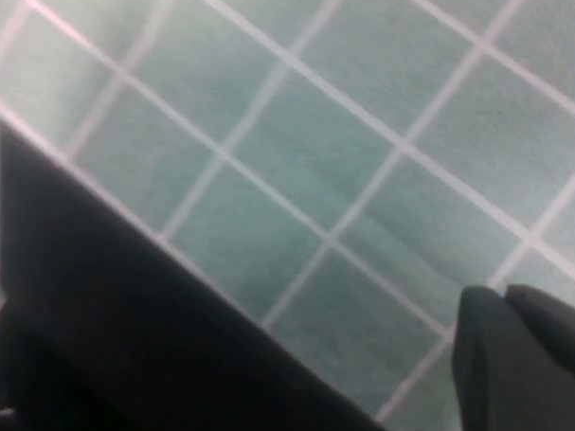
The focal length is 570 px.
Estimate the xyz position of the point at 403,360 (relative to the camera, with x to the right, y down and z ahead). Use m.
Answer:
(0.038, 0.048, 0.190)

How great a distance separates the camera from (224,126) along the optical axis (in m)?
0.204

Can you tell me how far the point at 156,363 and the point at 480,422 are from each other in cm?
12.6

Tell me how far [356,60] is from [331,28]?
14 millimetres

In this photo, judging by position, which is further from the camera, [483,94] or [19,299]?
[19,299]

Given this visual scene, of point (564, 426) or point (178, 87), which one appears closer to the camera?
point (564, 426)

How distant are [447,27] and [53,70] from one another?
0.472 feet

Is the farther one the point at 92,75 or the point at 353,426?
the point at 92,75

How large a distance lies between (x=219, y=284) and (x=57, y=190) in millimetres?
71

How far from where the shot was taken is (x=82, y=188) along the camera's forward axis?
0.699 ft

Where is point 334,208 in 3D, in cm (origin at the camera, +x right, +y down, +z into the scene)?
(1.6, -0.2, 19.5)

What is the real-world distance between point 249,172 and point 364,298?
59mm

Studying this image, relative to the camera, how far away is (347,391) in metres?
0.193

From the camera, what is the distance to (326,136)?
7.74 inches

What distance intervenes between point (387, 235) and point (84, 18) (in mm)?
138

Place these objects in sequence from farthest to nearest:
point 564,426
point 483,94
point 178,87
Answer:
point 178,87 → point 483,94 → point 564,426

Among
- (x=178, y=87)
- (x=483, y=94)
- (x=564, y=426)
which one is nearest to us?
(x=564, y=426)

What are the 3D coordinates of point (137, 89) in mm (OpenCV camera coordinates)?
(-55, -46, 210)

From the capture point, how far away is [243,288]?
20.1 centimetres

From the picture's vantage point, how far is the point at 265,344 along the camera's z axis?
0.643ft

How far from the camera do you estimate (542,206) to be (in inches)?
7.21

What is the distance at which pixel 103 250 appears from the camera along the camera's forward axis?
20.6cm

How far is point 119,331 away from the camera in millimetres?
200
